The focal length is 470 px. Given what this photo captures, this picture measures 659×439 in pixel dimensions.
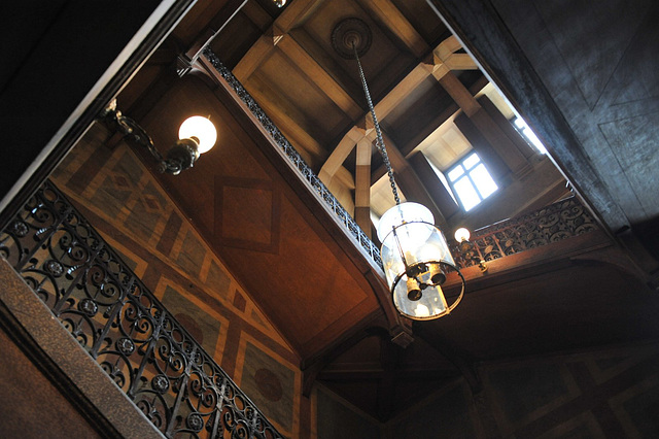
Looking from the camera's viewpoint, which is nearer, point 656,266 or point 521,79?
point 521,79

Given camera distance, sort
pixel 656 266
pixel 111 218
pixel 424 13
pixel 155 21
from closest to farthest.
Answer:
pixel 155 21, pixel 656 266, pixel 111 218, pixel 424 13

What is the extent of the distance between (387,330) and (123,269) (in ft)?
12.0

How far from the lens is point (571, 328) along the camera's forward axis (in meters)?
6.23

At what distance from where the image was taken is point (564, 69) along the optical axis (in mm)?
3662

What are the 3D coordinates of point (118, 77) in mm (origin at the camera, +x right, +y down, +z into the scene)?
(-954, -641, 2148)

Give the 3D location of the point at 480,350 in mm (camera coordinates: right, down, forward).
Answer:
(2155, 1875, 6777)

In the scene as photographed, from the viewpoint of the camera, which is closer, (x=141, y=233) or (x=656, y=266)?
(x=656, y=266)

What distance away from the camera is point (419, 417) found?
7098mm

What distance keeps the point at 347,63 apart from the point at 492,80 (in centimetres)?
707

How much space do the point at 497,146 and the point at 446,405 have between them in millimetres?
4872

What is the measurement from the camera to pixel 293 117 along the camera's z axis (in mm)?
10312

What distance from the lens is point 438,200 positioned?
31.9 feet

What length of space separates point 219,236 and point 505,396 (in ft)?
15.2

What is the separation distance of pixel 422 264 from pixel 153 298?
2.25 meters

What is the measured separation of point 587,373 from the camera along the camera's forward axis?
6113 millimetres

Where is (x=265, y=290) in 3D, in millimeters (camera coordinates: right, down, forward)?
(-962, 1055, 7094)

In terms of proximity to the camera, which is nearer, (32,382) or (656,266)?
(32,382)

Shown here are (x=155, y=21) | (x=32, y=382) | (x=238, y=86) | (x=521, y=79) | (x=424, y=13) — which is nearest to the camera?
(x=155, y=21)

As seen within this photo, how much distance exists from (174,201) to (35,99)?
5.22 meters

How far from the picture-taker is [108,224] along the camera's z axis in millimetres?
5840

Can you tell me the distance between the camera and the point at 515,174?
8656 mm

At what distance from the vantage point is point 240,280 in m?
7.17
